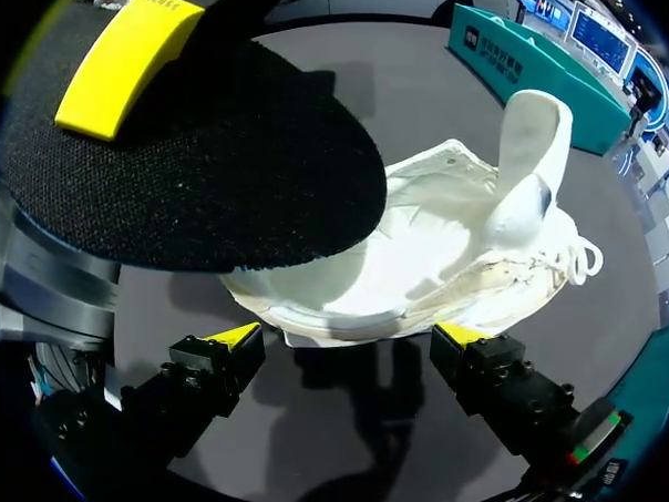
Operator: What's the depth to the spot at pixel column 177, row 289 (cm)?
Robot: approximately 20.9 cm
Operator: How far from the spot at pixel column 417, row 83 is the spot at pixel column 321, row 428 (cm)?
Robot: approximately 46.7 cm
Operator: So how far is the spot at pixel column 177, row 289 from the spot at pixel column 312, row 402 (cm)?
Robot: approximately 17.6 cm
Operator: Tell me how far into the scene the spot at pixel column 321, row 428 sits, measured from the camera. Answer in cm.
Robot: approximately 15.2 cm
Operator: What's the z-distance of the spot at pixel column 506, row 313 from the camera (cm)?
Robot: approximately 12.3 cm
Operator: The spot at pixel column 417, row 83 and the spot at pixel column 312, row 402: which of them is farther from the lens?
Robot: the spot at pixel column 417, row 83
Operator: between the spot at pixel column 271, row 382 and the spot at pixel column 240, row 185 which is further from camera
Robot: the spot at pixel column 271, row 382
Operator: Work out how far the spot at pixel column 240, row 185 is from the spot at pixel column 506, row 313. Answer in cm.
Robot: approximately 16.6 cm
